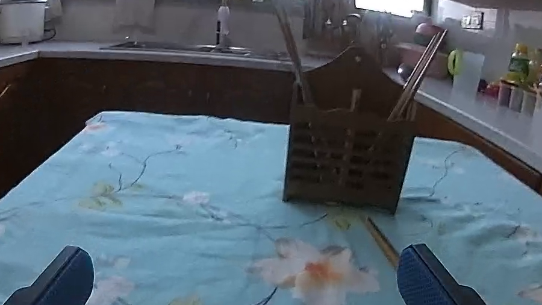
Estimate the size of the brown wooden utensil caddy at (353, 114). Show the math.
Physical size ≈ 19.1 cm
Opposite edges: (344, 204), (361, 47)
Apparent size = √((361 − 344)² + (204 − 47)²) = 158 px
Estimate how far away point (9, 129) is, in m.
1.224
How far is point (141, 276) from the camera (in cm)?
27.5
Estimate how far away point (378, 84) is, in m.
0.435
